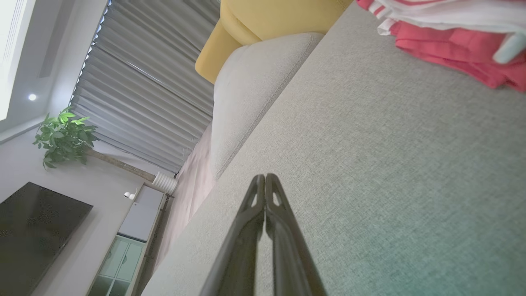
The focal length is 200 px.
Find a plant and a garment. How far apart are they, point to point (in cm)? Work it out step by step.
Plant: at (61, 137), depth ≈ 252.7 cm
Garment: at (452, 36), depth ≈ 12.1 cm
Difference across the image ≈ 273.7 cm
Depth difference = 252.7 − 12.1 = 240.6 cm
Straight-line distance = √(difference across the image² + depth difference²) = √(273.7² + 240.6²) = 364.4 cm
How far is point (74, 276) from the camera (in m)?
1.82
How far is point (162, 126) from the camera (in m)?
3.63
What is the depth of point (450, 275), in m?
0.10
